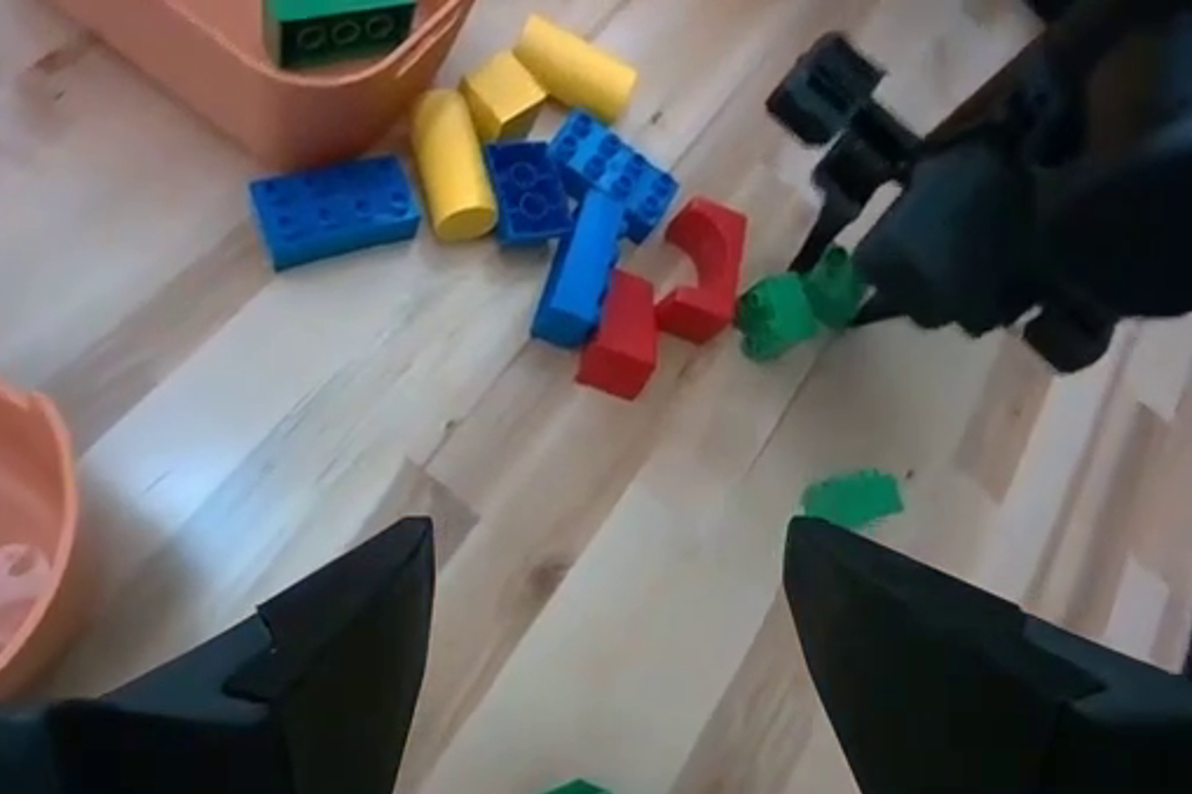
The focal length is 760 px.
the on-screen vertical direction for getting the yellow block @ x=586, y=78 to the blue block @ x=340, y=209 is down
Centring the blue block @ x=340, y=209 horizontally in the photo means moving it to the right.
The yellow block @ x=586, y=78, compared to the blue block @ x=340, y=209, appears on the right side in the image.
